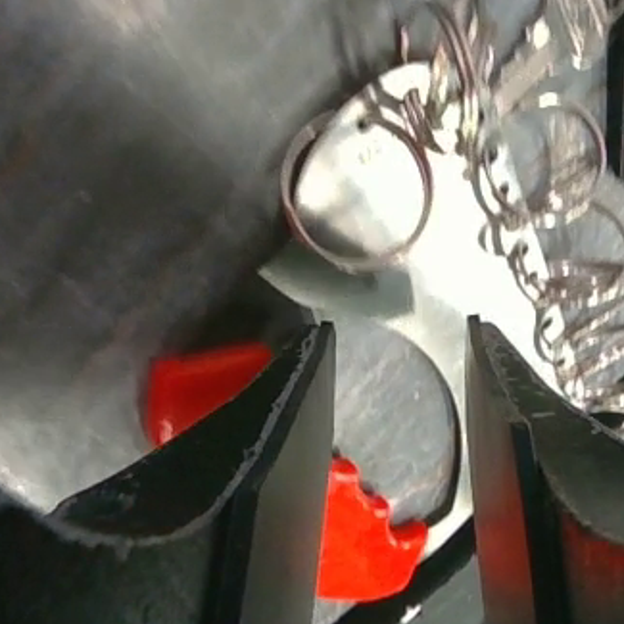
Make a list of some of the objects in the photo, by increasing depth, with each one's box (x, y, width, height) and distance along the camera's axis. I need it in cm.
- metal key ring: [280, 111, 154, 162]; 12.6 cm
- metal key ring: [424, 0, 62, 159]; 13.6 cm
- metal key ring: [478, 94, 129, 134]; 17.9 cm
- red plastic object: [144, 344, 284, 259]; 18.9 cm
- metal key ring: [534, 305, 88, 58]; 20.3 cm

